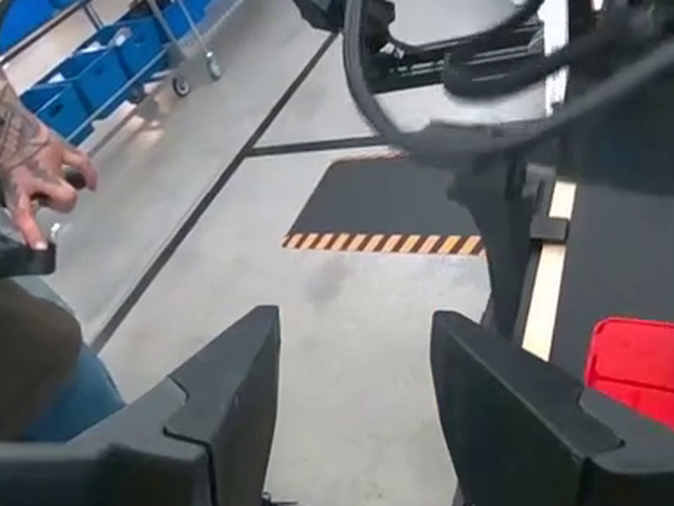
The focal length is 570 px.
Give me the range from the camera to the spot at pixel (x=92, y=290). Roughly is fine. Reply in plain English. Around 8 feet.
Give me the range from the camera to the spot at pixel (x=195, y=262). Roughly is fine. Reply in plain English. Around 7 feet.
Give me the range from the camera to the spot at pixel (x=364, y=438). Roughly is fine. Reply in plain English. Around 4 feet.
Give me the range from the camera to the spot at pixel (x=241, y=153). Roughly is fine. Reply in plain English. Around 9 feet.
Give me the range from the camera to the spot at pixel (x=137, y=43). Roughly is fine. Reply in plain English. Around 10 feet.
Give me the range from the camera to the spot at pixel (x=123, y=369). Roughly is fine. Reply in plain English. Around 6 feet.
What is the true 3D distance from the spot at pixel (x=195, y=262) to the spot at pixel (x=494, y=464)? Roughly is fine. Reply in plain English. About 7 feet, straight-line.
